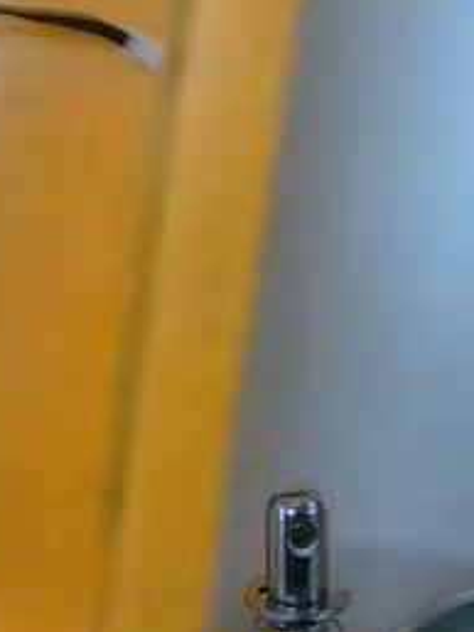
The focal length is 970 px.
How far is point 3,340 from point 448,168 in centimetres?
10.9

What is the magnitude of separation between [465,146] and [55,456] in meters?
0.119

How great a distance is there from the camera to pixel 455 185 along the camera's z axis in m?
0.226

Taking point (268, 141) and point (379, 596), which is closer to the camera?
point (268, 141)

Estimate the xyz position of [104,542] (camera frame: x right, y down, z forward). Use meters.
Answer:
(-0.032, 0.054, 0.229)

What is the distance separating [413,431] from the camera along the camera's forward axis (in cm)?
23.2

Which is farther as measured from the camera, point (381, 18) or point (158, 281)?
point (381, 18)

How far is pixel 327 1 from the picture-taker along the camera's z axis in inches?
8.66

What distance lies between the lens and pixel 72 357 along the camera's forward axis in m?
0.223

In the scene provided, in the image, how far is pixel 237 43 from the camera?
0.508 ft

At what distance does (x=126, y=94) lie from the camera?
0.217 meters

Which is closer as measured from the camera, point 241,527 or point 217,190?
point 217,190

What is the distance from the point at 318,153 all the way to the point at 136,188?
0.042 metres

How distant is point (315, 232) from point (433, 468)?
6.4 cm

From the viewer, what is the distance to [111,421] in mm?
226

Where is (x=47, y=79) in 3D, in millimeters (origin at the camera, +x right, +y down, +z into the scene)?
(-40, -50, 216)

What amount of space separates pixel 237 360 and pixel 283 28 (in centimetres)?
5.3

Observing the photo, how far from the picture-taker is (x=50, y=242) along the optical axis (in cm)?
22.0

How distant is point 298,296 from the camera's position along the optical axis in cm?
22.7

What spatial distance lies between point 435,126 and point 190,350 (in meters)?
0.098

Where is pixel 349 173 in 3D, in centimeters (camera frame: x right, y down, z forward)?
(2.6, -3.2, 22.5)
